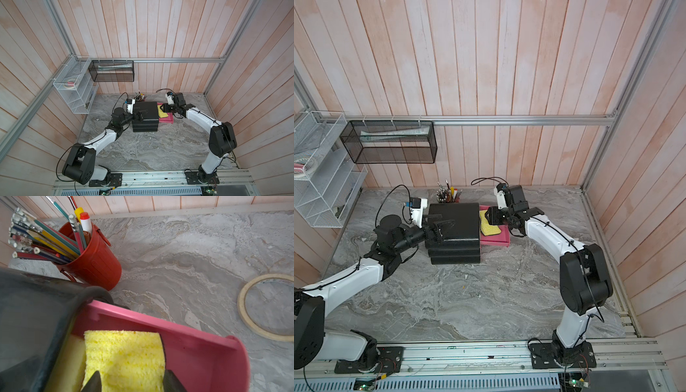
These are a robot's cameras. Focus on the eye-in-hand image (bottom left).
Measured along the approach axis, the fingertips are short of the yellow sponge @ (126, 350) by 1.2 centimeters.
